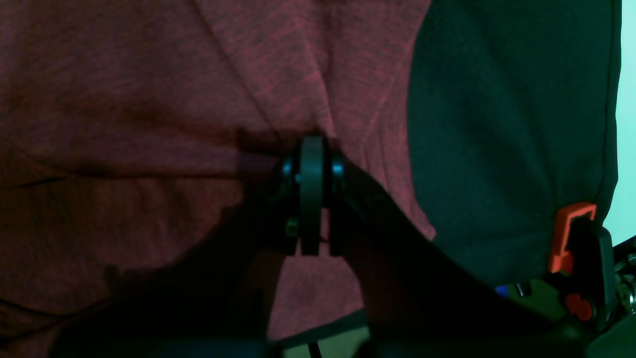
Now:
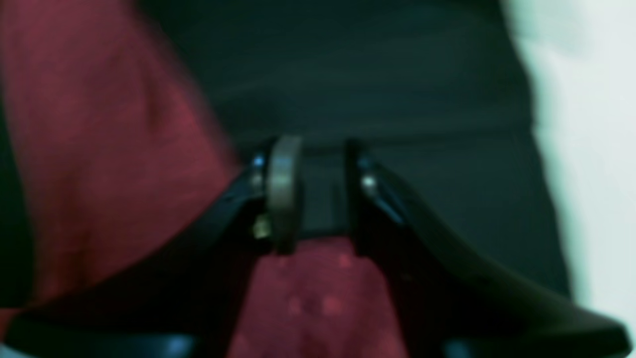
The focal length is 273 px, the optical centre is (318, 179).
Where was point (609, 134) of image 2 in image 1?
out of view
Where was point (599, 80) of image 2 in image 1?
out of view
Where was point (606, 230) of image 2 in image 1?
out of view
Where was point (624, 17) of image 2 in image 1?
out of view
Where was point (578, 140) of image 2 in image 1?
out of view
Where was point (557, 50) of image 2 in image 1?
out of view
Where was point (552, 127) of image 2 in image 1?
out of view
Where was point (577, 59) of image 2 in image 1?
out of view
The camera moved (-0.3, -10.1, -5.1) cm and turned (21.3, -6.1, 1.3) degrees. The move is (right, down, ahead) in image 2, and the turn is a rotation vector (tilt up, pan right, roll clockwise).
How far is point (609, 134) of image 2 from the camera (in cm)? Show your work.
Same point in image 1: out of view, so can't triangulate
Depth by eye ≈ 23.1 cm
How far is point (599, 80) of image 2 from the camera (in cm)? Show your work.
Same point in image 1: out of view, so can't triangulate
Depth by eye ≈ 23.4 cm
